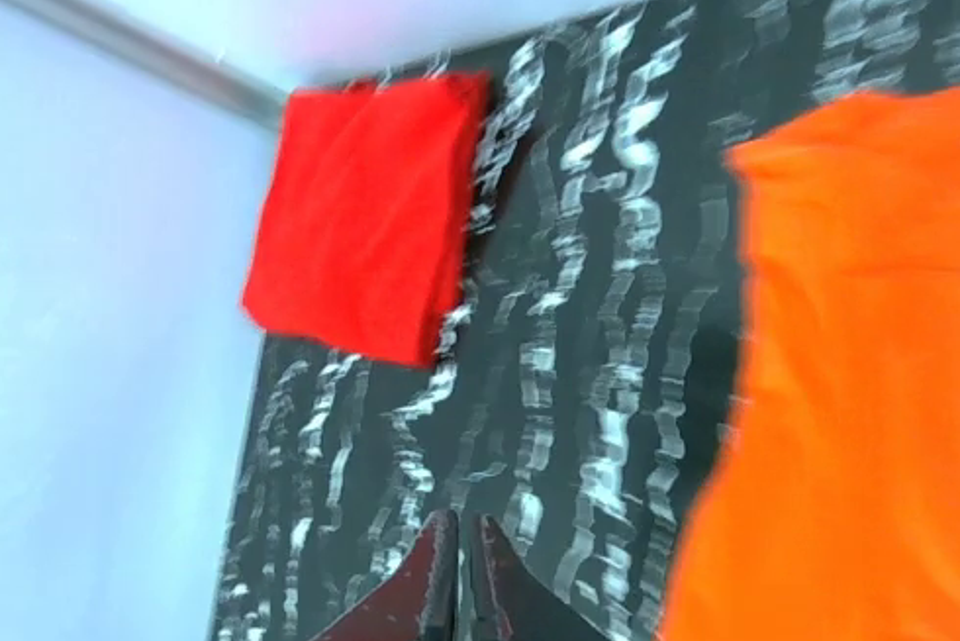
Q: Which lateral side of the orange t-shirt @ x=890, y=512, as seen in the photo, are the fingertips on?
A: Left.
Q: Say the robot moves its gripper 60 mm forward in the direction it's pointing. Would the fingertips end up past where they'd be level with the orange t-shirt @ x=890, y=512?
A: No.
